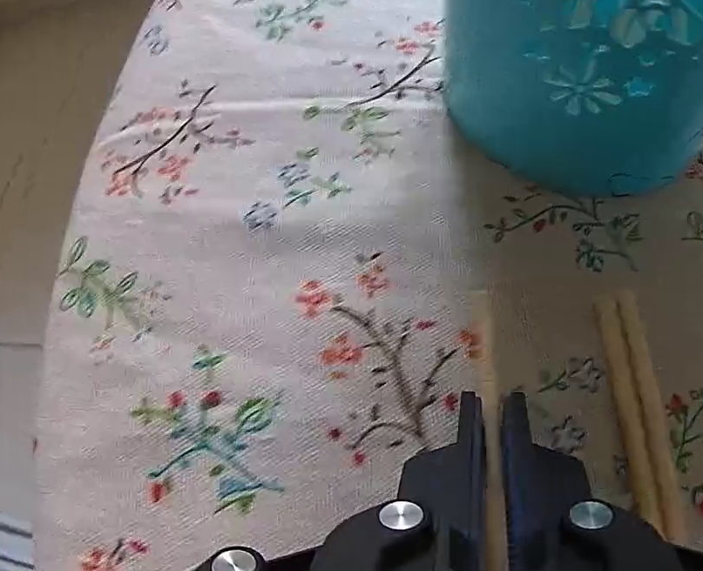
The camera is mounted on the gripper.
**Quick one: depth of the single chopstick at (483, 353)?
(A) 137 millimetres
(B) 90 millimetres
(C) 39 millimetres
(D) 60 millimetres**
(A) 137 millimetres

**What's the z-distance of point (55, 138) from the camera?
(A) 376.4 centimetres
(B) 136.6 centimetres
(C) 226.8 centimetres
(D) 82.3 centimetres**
(D) 82.3 centimetres

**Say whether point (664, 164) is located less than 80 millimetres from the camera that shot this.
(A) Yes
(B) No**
(B) No

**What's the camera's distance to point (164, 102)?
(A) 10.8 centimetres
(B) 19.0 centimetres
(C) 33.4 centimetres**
(B) 19.0 centimetres

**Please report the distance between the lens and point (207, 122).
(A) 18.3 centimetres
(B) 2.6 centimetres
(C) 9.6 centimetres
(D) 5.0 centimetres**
(A) 18.3 centimetres

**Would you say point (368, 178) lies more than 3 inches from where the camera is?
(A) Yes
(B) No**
(A) Yes

